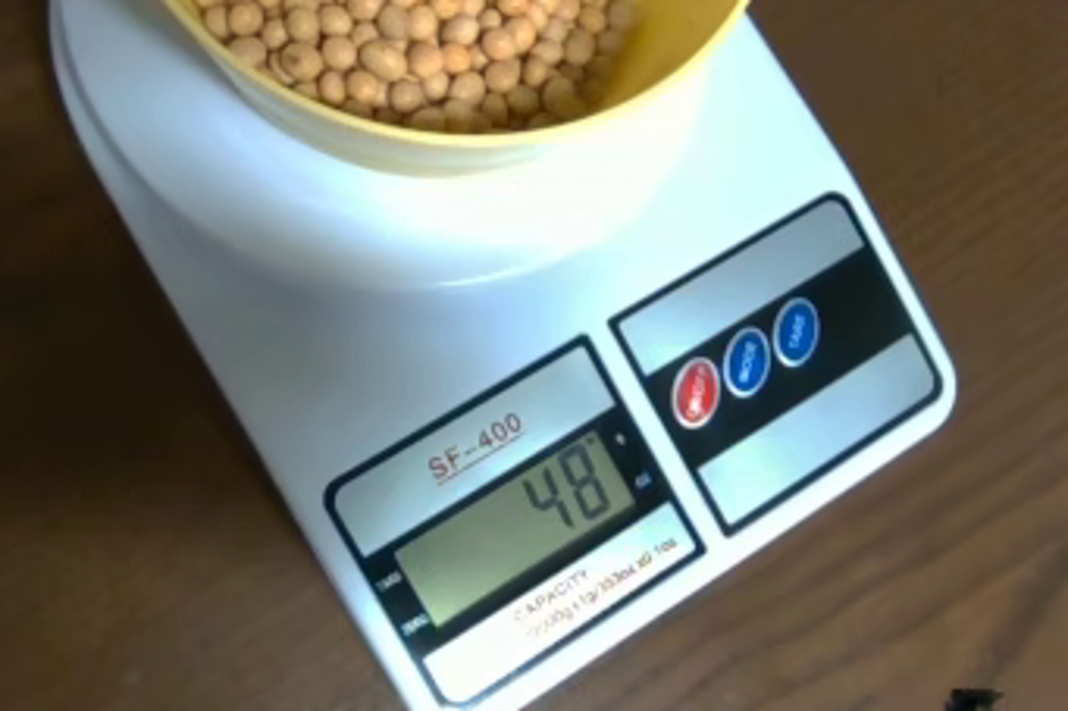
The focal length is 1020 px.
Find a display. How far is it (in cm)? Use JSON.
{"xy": [530, 518], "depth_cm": 21.9}
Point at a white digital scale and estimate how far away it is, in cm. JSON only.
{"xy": [555, 418], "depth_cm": 22.1}
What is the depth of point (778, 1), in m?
0.272
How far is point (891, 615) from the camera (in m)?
0.246
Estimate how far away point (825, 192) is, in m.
0.238
